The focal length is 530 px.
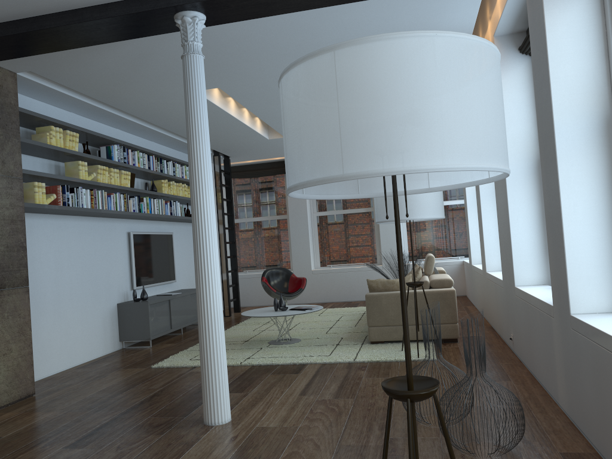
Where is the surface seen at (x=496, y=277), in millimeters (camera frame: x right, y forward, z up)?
(2133, 5921, -537)

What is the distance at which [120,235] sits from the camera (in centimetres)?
723

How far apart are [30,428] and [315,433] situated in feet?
7.05

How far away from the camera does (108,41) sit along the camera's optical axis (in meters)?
4.14

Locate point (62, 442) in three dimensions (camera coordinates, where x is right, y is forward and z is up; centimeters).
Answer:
(-162, 353, -142)

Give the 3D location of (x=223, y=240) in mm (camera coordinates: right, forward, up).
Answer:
(-1497, 9656, -201)

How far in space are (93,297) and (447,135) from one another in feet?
19.9

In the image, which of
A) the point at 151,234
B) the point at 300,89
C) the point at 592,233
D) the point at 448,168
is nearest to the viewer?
the point at 448,168

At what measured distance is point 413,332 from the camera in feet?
19.4

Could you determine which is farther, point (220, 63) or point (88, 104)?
point (88, 104)

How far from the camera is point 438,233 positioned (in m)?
10.6

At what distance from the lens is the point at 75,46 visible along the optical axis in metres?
4.19

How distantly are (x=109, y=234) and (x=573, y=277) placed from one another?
5685 mm

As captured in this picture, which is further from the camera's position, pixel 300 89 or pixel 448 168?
pixel 300 89

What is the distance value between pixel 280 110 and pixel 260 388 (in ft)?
12.6

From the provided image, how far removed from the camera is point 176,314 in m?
7.72

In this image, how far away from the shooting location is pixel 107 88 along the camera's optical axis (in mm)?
5585

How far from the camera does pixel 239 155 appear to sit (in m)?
10.1

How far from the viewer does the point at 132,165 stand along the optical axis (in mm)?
6904

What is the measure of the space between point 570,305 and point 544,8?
176cm

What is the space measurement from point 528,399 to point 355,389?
4.25 ft

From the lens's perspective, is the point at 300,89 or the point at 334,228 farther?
the point at 334,228

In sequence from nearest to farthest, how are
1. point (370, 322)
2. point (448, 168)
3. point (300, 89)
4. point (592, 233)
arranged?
point (448, 168)
point (300, 89)
point (592, 233)
point (370, 322)
